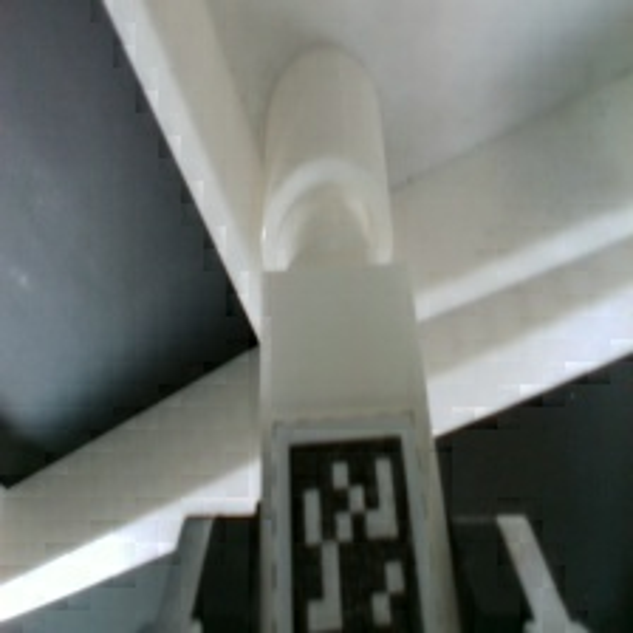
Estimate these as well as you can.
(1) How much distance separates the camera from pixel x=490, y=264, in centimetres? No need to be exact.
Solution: 12 cm
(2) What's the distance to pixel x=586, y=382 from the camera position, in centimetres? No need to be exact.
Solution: 20 cm
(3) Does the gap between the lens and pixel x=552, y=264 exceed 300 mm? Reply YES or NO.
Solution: NO
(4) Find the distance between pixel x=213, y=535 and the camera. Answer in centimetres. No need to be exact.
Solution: 8 cm
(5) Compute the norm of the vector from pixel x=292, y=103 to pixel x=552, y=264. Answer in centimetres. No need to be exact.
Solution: 7 cm
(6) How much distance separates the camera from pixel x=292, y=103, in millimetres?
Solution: 113 mm
